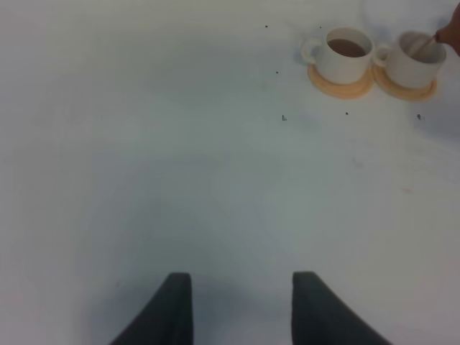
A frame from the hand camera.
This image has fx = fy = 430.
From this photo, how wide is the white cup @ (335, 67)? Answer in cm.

~5.6 centimetres

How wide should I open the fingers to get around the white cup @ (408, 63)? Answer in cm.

~6.3 centimetres

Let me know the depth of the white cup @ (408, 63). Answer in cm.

~44.4 centimetres

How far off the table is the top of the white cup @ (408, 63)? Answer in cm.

~5.0 centimetres

